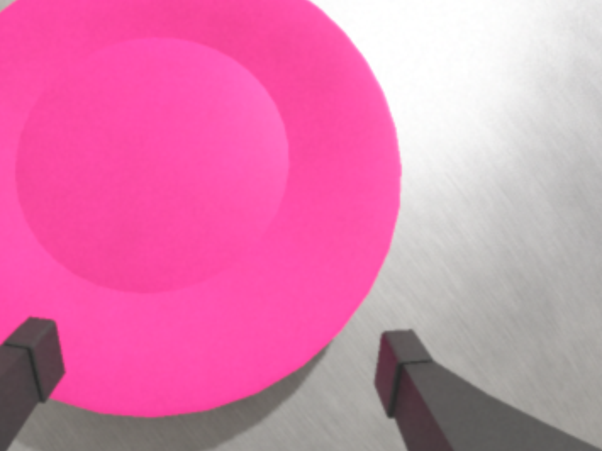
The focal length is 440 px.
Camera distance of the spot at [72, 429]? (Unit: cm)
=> Roughly 15.6 centimetres.
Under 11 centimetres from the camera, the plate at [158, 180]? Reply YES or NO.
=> NO
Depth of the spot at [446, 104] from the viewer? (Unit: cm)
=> It's about 24.4 centimetres away.
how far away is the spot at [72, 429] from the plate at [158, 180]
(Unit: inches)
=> They're about 4.7 inches apart.
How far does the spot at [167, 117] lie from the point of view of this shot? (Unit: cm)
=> Somewhere near 19.9 centimetres.
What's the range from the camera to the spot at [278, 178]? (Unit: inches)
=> It's roughly 8.0 inches from the lens.
